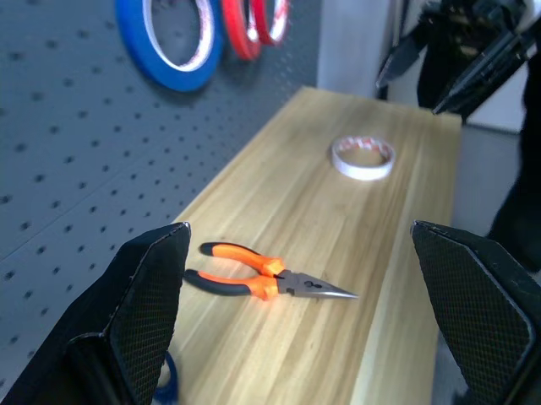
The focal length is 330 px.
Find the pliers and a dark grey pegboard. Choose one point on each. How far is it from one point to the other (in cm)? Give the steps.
Pliers: at (276, 280), depth ≈ 30.3 cm
Dark grey pegboard: at (107, 152), depth ≈ 27.3 cm
Offset across the image ≈ 18.0 cm
Depth offset = 30.3 − 27.3 = 3.0 cm
Total distance = √(offset across the image² + depth offset²) = √(18.0² + 3.0²) = 18.2 cm
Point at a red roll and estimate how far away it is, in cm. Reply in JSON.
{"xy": [243, 37], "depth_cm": 33.6}
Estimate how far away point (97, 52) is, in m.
0.237
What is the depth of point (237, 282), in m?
0.302
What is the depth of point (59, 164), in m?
0.238
